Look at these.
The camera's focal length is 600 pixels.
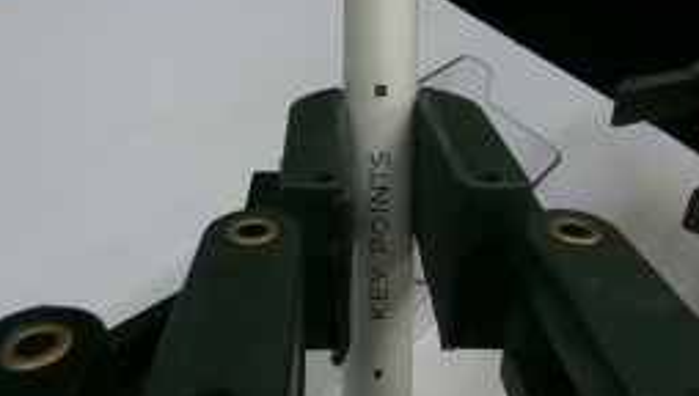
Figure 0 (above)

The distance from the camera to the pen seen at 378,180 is 10.0 centimeters.
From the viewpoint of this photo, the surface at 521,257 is 7.3 centimeters away.
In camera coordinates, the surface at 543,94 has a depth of 47.3 centimeters.
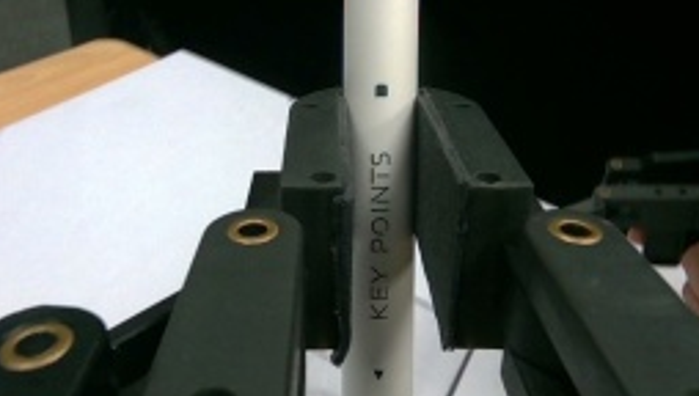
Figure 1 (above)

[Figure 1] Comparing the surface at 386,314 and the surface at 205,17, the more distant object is the surface at 205,17.
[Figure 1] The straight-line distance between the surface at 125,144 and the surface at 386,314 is 38.5 centimeters.
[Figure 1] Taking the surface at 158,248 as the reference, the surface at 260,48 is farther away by 69.5 centimeters.
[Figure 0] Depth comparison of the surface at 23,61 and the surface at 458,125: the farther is the surface at 23,61.
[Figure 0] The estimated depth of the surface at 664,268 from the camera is 36.5 centimeters.
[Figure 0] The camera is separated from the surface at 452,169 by 8.0 centimeters.
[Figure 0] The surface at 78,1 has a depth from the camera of 38.7 centimeters.
